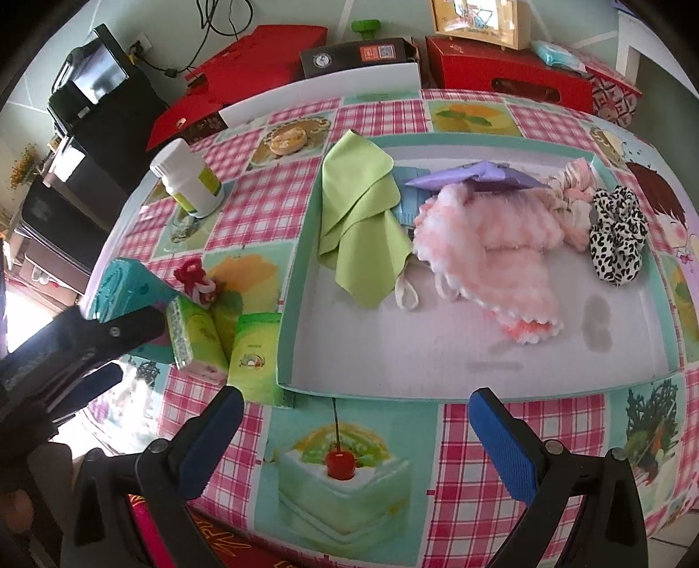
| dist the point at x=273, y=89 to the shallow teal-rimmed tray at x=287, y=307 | 466 millimeters |
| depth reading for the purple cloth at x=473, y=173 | 147 millimeters |
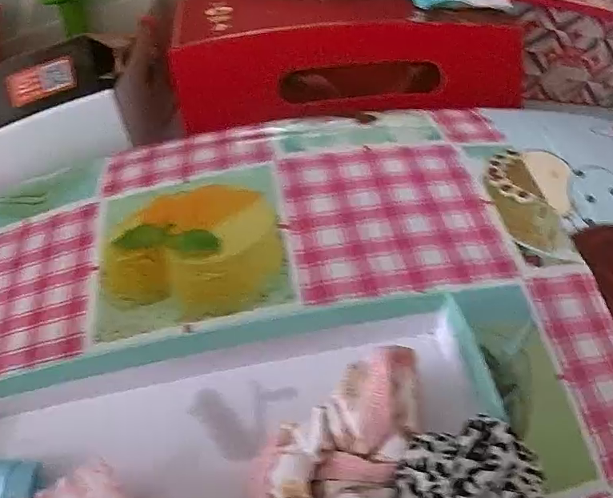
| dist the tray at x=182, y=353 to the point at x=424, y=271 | 136 millimeters |
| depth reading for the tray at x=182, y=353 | 218 millimeters |
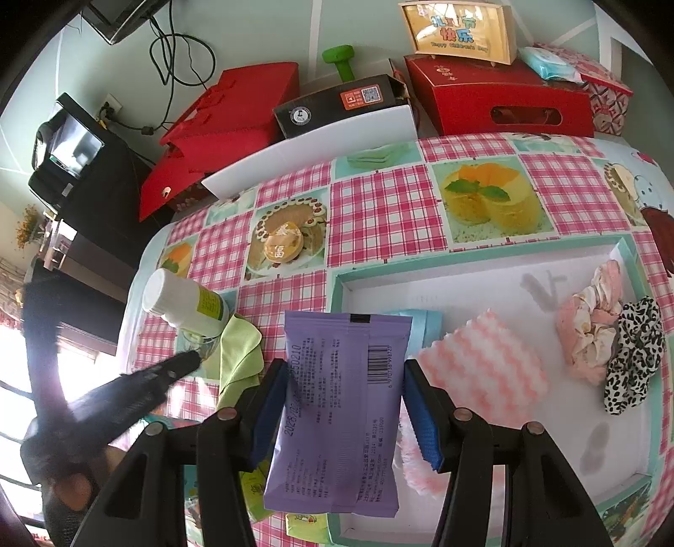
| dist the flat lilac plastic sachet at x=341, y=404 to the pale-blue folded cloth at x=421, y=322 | 105 millimeters |
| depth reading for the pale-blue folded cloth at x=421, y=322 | 189 millimeters |
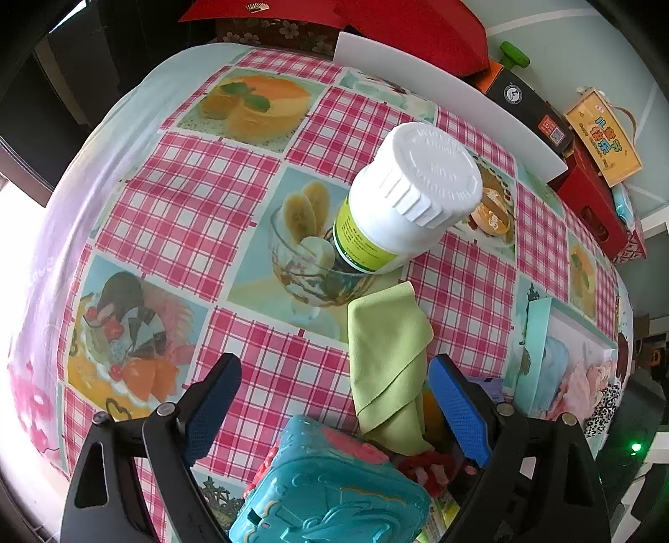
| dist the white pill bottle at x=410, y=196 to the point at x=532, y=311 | 213 millimeters |
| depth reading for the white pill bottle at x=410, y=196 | 92 millimeters |
